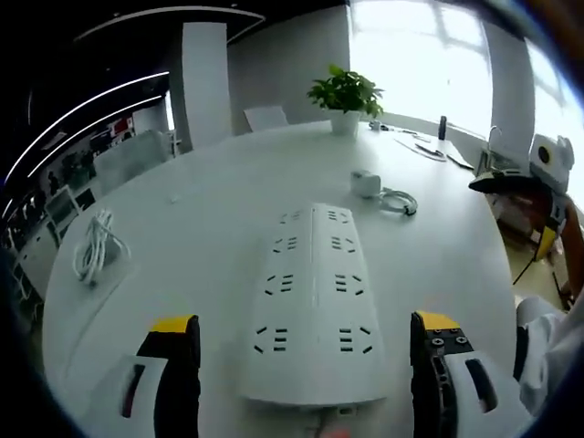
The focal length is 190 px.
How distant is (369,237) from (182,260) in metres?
0.230

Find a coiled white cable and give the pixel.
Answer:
(94,249)

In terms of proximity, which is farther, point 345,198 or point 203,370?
point 345,198

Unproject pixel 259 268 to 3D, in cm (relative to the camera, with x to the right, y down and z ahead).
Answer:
(-4.3, 4.4, 19.3)

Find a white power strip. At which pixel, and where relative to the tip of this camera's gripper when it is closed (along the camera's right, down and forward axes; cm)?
(313, 291), offset (1.1, -0.4, 0.7)

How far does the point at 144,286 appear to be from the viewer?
16.5 cm

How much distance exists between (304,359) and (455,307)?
15.3 cm

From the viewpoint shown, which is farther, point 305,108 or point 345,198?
point 305,108

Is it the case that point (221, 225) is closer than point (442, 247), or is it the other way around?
point (442, 247)

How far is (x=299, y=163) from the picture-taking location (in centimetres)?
46.6

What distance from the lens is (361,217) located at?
26.0cm

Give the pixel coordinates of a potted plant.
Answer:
(345, 96)

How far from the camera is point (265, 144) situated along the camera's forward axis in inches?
27.42

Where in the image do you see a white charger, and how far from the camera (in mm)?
(366, 183), 288 mm

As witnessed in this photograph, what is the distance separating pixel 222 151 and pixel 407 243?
714mm

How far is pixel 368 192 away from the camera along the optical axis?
29.3 cm

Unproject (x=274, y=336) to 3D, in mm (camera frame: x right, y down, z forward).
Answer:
(-17, 69, 107)

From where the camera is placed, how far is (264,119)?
131.5 cm

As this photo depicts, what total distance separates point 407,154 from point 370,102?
0.346 metres

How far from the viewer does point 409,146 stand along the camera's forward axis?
691mm

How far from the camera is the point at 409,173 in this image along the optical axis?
408 millimetres
